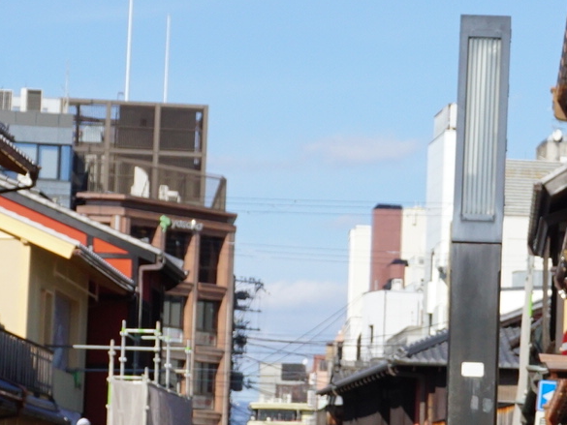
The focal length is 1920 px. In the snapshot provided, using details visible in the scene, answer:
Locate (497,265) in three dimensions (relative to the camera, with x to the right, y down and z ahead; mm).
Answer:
(886, 221, 7890)

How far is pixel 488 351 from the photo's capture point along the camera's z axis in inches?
297

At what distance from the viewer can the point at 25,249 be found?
131ft

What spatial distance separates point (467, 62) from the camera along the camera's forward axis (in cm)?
829

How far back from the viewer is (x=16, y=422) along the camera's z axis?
38550mm

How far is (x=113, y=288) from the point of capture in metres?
49.2

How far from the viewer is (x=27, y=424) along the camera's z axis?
3932 centimetres

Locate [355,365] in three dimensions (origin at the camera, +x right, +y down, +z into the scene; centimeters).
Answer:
(296, 631, 7887)

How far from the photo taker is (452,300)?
25.4 ft

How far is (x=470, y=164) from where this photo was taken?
820cm

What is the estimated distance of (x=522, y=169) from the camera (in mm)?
61765
